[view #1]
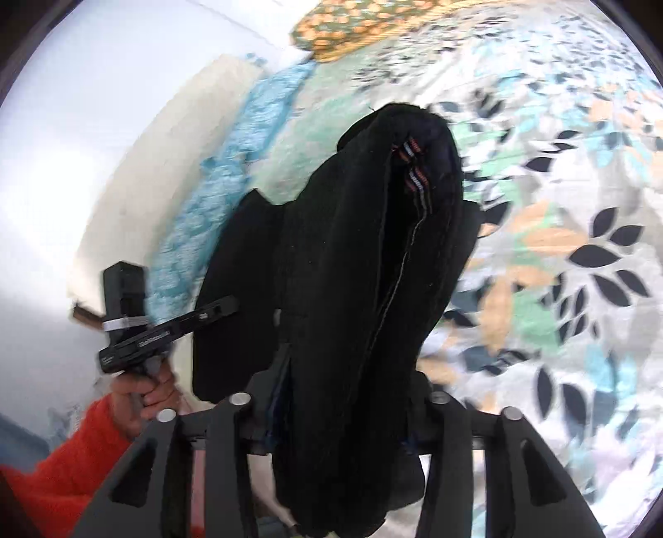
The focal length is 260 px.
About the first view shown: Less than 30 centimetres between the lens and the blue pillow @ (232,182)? no
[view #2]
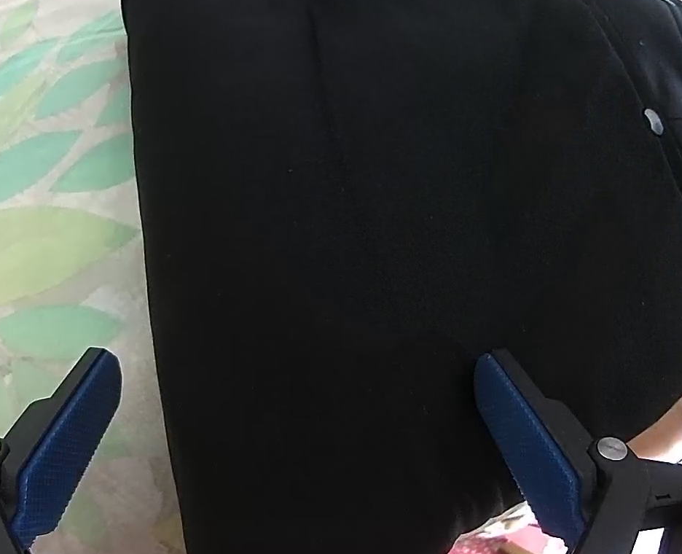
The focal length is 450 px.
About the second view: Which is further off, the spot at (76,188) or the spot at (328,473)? the spot at (76,188)
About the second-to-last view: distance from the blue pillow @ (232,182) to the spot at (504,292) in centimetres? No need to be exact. 90 centimetres
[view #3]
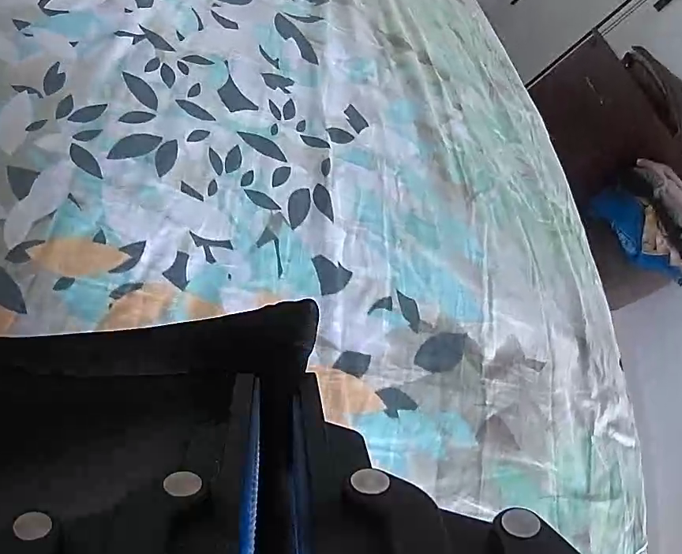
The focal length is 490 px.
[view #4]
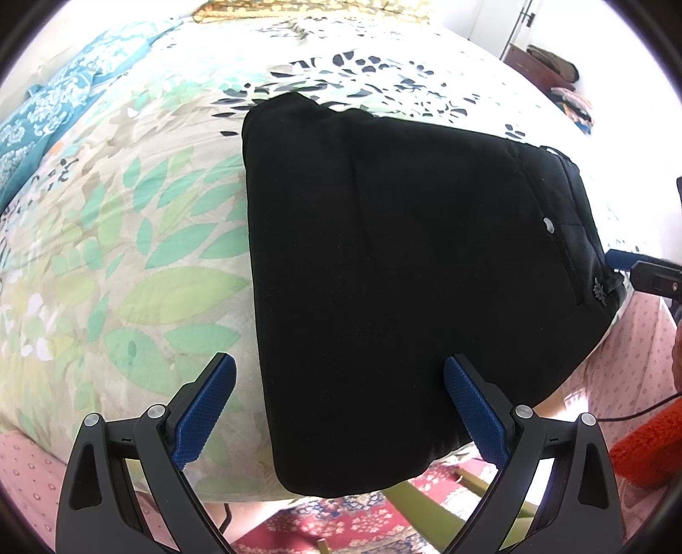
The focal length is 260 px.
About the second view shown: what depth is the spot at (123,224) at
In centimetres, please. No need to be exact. 15 centimetres
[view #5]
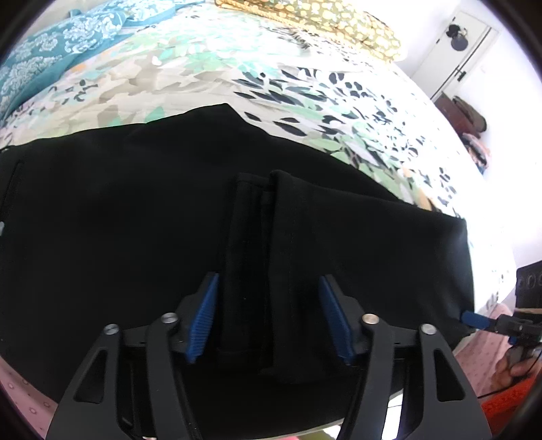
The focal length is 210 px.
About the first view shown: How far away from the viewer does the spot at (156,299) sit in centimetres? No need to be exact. 76 centimetres
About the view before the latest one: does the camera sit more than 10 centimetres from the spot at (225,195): yes
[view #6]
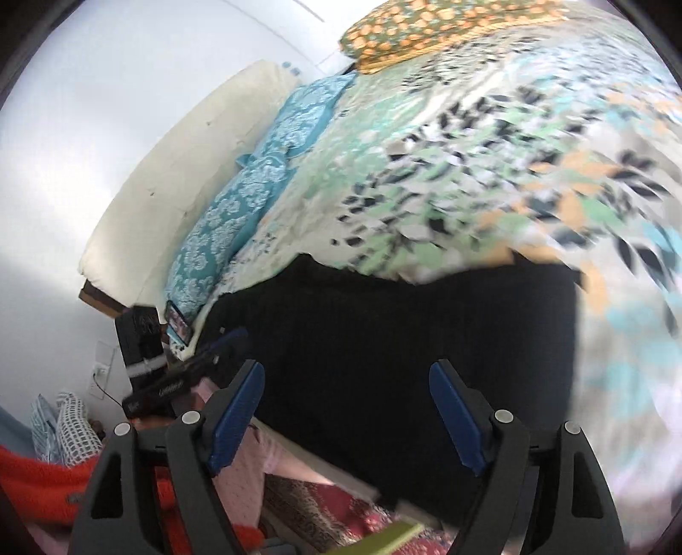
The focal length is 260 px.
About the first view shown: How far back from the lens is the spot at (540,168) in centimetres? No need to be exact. 17 centimetres
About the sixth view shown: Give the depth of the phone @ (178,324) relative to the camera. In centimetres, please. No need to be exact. 74 centimetres
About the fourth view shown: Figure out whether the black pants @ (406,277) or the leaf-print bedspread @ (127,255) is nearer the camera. the black pants
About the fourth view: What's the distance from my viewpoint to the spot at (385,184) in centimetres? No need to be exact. 13 centimetres
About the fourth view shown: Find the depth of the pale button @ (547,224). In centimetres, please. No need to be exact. 14 centimetres
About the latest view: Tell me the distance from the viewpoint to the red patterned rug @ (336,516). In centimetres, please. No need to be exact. 60 centimetres
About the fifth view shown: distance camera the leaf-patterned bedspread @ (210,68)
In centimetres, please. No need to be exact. 28 centimetres
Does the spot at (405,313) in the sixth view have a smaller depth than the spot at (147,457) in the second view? no
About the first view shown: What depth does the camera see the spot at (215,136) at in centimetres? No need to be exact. 108 centimetres
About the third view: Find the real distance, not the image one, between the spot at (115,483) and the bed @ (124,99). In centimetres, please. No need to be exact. 20 centimetres
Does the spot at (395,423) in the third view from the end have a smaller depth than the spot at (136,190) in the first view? yes
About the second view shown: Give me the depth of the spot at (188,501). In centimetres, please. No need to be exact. 10 centimetres
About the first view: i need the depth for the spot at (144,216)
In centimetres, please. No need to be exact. 87 centimetres
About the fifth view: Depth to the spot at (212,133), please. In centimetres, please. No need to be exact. 17 centimetres
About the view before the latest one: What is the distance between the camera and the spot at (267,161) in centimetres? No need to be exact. 17 centimetres
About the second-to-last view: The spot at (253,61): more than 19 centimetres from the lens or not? yes
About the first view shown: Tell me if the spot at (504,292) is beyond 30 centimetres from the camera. no
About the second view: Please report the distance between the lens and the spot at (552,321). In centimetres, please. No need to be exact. 12 centimetres
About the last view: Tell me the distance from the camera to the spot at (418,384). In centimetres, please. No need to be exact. 20 centimetres
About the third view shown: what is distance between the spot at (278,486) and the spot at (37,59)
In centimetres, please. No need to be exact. 25 centimetres
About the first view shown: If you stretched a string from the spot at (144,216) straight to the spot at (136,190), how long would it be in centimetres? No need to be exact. 14 centimetres
